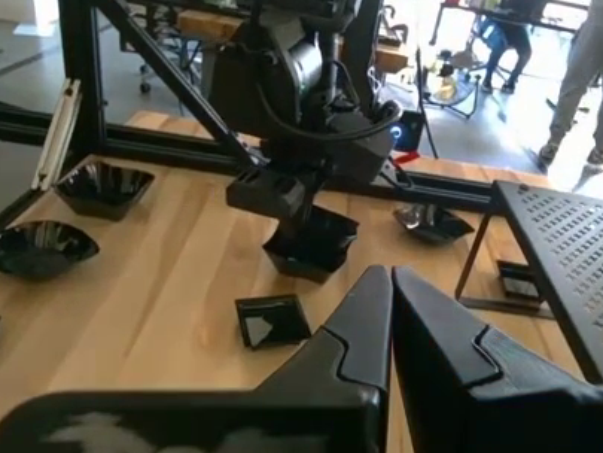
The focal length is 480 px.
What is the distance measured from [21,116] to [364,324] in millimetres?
816

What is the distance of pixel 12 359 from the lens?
1.357 ft

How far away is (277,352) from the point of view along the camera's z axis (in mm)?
446

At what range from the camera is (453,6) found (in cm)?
376.6

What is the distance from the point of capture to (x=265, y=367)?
43.3 cm

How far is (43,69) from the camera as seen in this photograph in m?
3.382

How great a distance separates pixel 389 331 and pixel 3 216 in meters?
0.601

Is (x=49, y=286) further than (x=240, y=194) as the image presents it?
Yes

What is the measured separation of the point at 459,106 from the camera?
390.5cm

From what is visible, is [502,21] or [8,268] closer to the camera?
[8,268]

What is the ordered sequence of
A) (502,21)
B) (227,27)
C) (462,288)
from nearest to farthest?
(462,288) < (227,27) < (502,21)

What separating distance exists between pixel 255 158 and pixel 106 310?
1.045 ft

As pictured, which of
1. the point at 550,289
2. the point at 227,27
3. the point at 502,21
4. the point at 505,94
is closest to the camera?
the point at 550,289

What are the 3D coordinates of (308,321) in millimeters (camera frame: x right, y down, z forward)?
(9, 92, 483)

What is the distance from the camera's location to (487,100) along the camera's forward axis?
13.729 ft

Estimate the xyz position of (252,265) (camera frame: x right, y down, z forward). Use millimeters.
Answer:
(-52, 43, 548)

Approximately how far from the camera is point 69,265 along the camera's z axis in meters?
0.506

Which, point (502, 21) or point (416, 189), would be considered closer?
point (416, 189)

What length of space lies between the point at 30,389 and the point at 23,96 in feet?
10.092

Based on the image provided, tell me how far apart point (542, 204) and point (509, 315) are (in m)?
0.159

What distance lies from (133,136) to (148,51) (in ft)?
0.478

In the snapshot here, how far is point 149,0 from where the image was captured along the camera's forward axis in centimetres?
169.3

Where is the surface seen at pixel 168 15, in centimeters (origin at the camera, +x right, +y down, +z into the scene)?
(-46.0, -74.0, 173.7)
